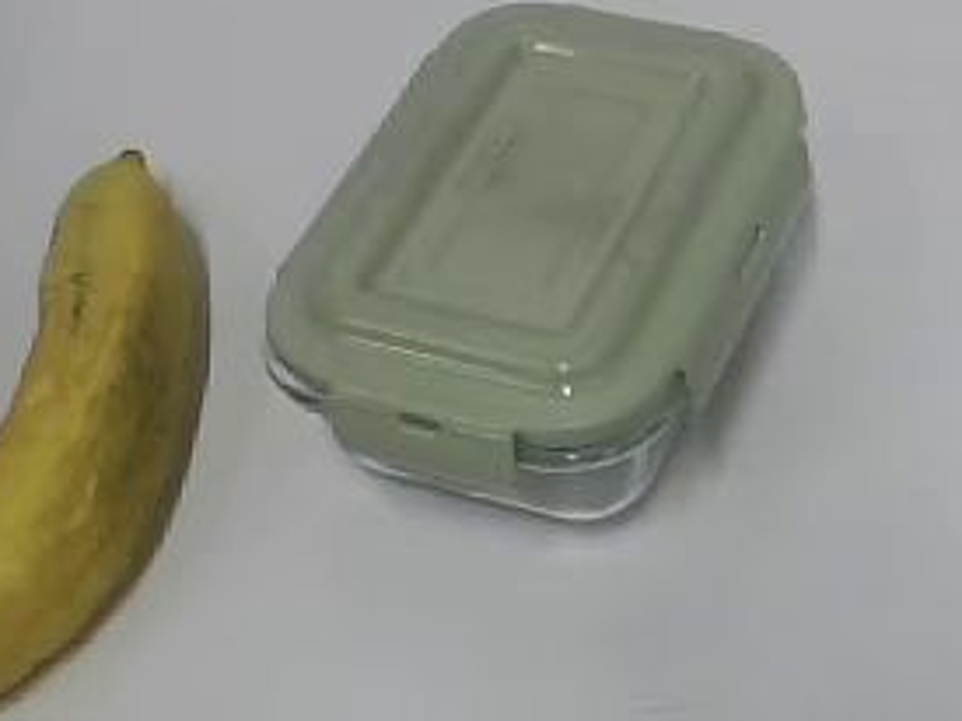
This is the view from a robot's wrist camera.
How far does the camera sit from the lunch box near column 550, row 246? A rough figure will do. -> 40 centimeters
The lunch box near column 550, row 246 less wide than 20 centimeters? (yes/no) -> yes
